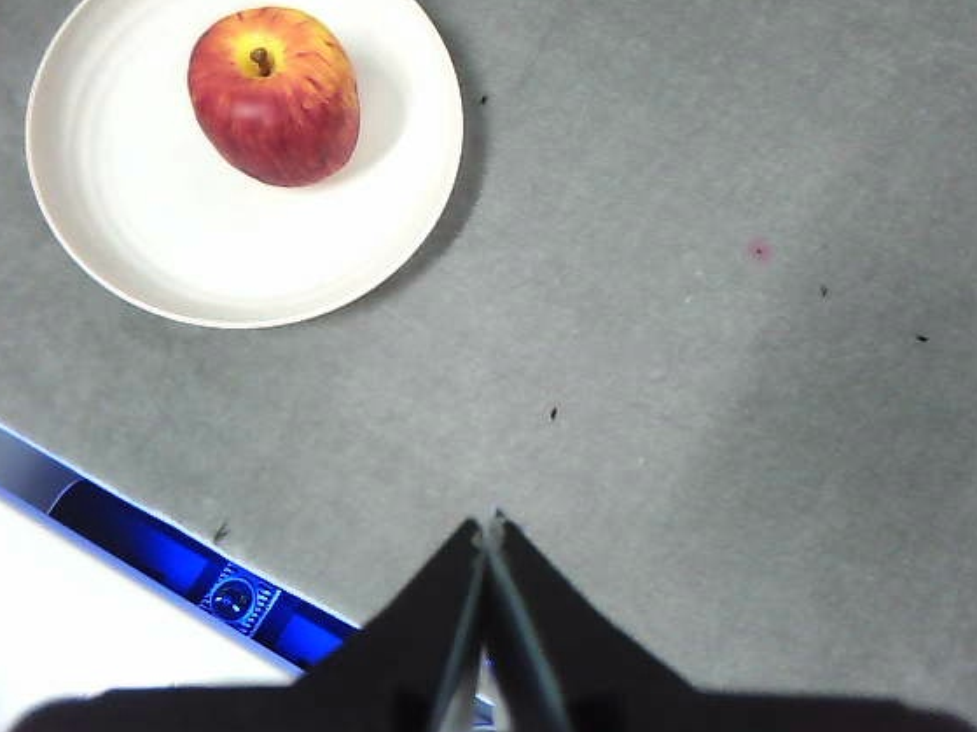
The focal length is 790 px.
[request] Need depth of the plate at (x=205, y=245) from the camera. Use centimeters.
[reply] 37.8
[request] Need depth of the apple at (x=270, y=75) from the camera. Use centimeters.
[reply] 32.3
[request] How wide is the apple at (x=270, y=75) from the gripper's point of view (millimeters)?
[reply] 67
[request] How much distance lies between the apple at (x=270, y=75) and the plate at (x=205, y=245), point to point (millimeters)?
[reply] 94
